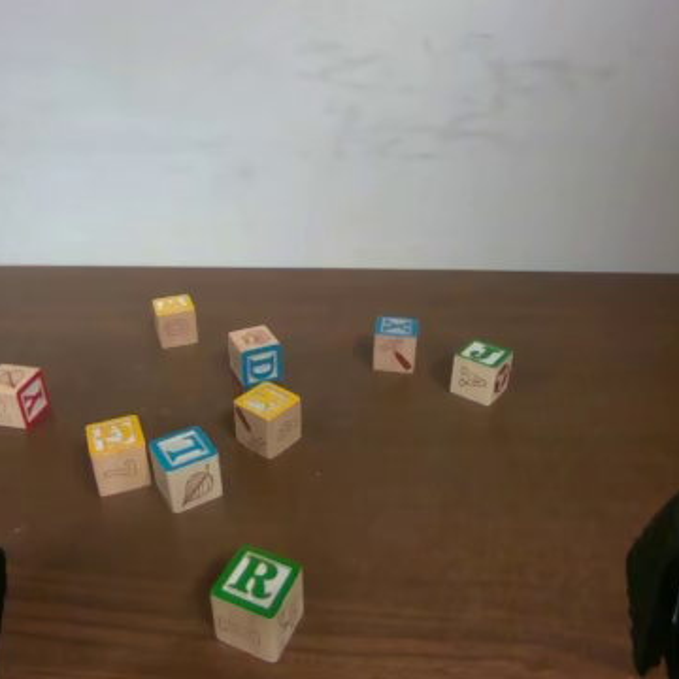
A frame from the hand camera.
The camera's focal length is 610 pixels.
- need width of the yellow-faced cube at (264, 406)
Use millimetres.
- Approximately 40 mm.
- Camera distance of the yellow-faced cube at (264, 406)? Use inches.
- Approximately 14.5 in.
